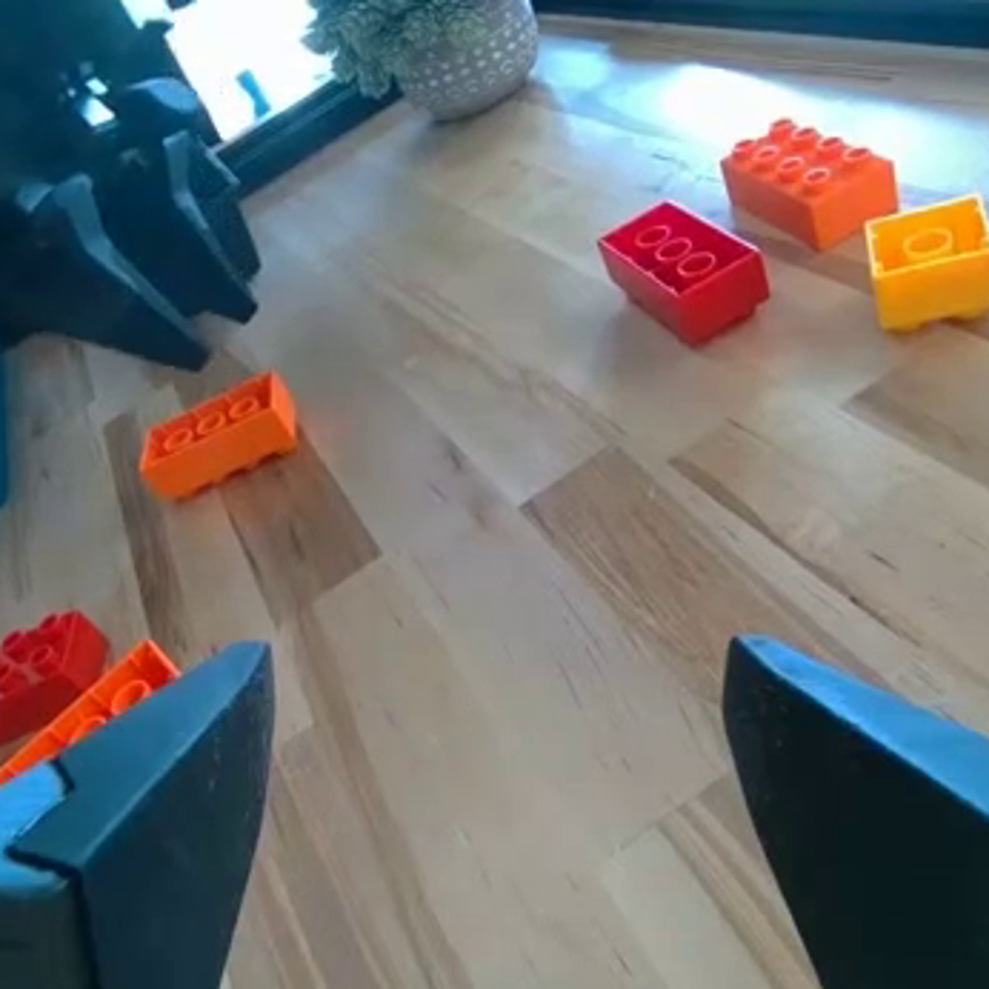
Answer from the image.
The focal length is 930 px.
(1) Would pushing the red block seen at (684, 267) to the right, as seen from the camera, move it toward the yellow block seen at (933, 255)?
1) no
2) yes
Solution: 2
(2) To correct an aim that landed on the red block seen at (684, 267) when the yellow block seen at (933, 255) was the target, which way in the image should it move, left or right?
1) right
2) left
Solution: 1
